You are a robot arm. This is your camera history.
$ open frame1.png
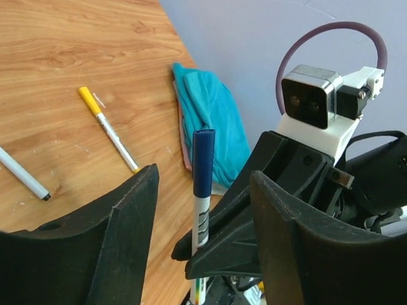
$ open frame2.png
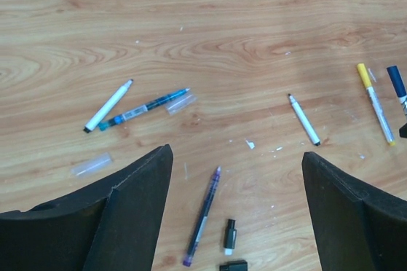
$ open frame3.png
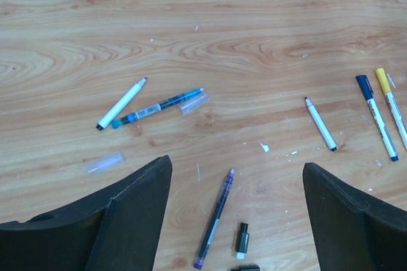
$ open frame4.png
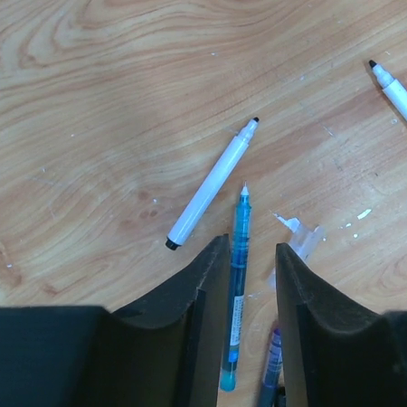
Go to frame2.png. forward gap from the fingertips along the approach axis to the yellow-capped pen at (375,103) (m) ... 0.234
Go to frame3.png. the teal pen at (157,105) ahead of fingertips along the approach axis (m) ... 0.162
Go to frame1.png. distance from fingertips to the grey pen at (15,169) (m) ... 0.222
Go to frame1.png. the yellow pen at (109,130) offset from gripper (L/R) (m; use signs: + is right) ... -0.134
